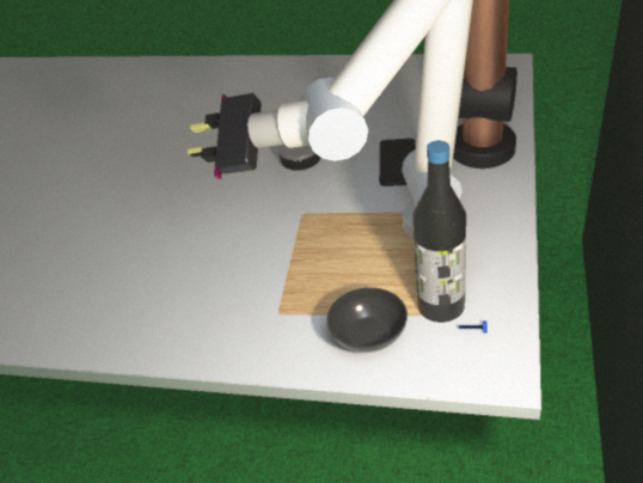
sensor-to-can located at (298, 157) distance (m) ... 1.40
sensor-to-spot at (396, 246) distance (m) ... 1.21
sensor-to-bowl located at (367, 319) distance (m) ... 1.09
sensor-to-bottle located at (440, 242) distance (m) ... 0.96
